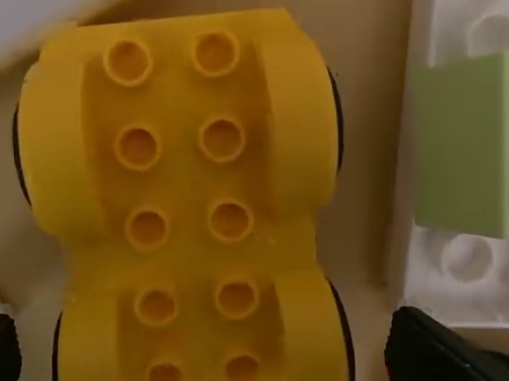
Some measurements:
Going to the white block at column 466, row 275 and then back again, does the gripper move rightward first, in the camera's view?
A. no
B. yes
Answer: B
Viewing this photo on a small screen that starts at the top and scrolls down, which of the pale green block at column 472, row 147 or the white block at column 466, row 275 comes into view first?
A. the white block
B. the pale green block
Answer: B
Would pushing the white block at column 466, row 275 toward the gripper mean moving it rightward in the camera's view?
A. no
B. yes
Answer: A
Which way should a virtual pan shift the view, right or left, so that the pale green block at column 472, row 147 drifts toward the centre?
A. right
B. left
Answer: A
